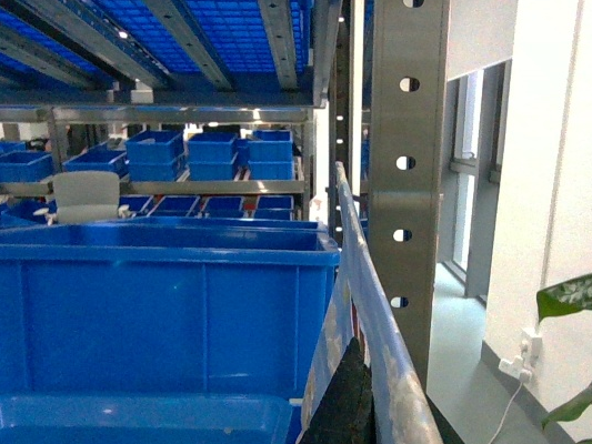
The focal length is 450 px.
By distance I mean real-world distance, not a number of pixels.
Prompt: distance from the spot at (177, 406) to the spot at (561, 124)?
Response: 1.423 m.

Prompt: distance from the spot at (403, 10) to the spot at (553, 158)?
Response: 1.363 m.

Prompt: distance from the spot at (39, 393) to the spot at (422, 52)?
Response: 0.499 m.

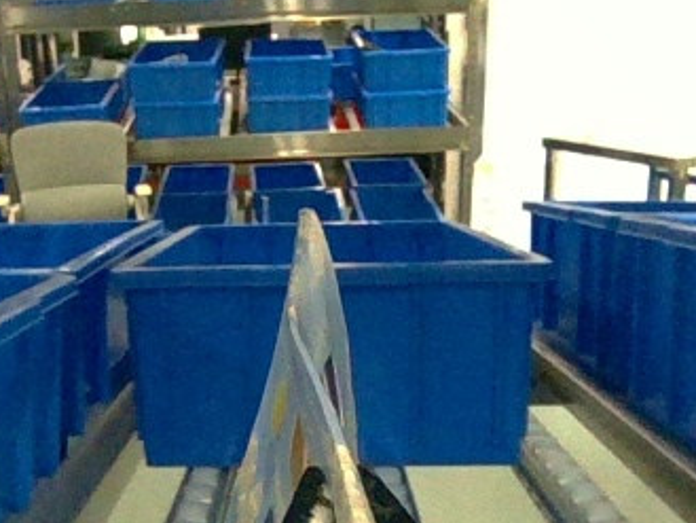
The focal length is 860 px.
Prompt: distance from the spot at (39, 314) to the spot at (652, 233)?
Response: 0.500 m.

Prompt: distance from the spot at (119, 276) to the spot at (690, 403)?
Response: 0.466 m.

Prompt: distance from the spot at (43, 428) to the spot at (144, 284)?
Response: 0.149 m.

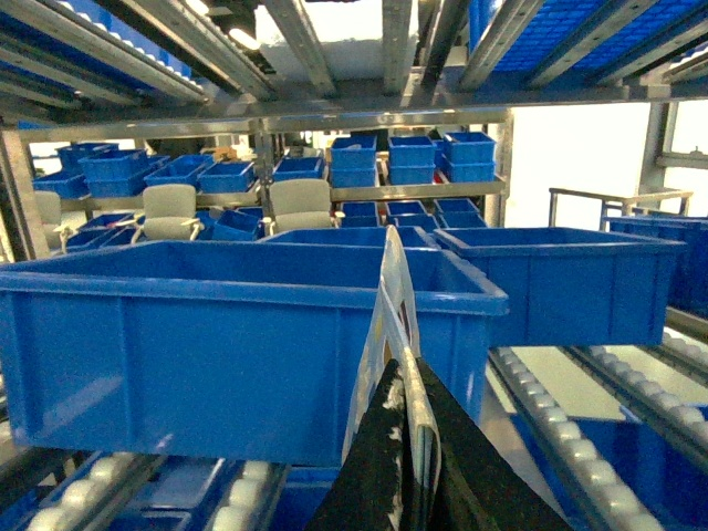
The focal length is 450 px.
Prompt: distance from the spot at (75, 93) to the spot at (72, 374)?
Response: 0.863 m.

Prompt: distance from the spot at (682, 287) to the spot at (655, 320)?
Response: 0.198 m.

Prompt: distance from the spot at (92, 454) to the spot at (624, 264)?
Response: 0.782 m.

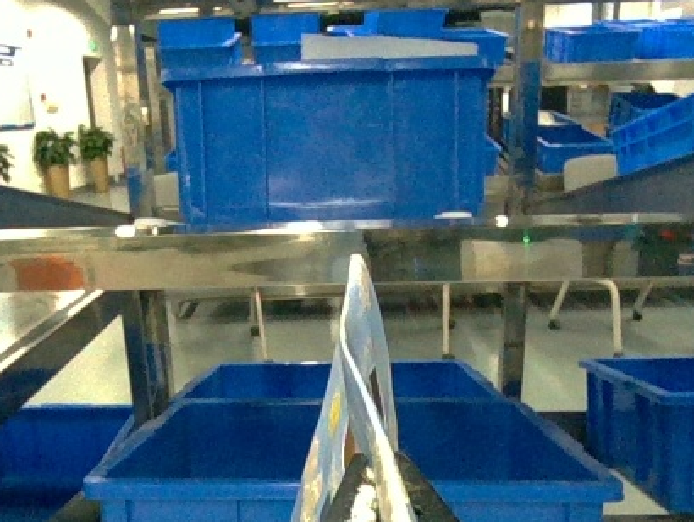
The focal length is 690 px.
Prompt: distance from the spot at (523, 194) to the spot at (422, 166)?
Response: 0.446 m.

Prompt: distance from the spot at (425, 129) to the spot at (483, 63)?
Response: 0.086 m.

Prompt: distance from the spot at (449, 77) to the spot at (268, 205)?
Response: 0.235 m.

